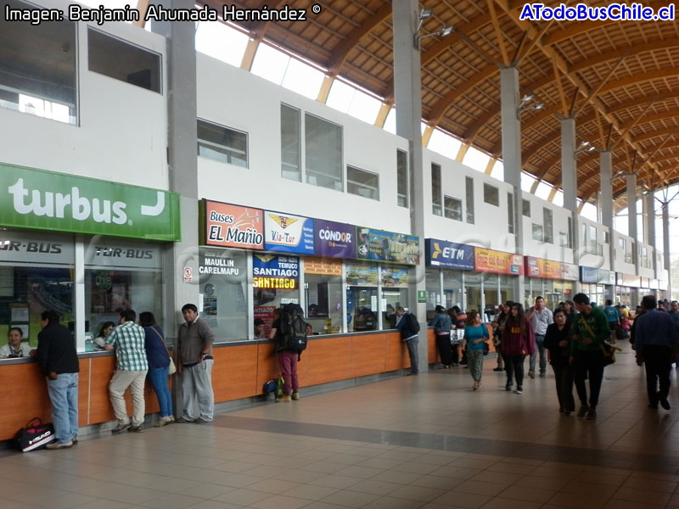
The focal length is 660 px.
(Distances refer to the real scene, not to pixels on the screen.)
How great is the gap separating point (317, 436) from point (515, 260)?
14.1 meters

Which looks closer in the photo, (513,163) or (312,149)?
(312,149)

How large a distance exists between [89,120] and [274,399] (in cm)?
495

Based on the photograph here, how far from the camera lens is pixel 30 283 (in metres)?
7.37

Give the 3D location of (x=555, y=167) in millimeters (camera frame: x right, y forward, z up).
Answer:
(13595, 41594, 5475)

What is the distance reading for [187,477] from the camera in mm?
5719

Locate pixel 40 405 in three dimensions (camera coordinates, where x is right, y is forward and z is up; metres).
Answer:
(-3.23, 7.14, -1.63)

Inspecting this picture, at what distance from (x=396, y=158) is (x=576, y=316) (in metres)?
6.58

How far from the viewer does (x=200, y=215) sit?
923 centimetres

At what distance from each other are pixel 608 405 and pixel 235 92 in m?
7.10

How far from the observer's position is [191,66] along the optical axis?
921 cm

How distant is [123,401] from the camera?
25.6ft

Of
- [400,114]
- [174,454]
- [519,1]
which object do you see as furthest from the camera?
[519,1]

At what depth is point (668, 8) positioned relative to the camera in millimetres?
20812

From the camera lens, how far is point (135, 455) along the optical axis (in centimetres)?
664

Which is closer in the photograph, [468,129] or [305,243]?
[305,243]

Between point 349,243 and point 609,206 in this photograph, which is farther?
point 609,206

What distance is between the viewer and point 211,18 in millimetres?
10203

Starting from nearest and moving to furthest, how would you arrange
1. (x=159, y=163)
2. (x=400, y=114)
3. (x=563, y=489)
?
(x=563, y=489), (x=159, y=163), (x=400, y=114)

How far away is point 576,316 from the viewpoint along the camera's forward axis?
28.2 ft

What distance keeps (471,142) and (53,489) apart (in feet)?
93.4

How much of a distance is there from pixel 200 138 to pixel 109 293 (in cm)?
265

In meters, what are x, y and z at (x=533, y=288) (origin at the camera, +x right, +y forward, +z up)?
(6.53, 22.25, -1.16)
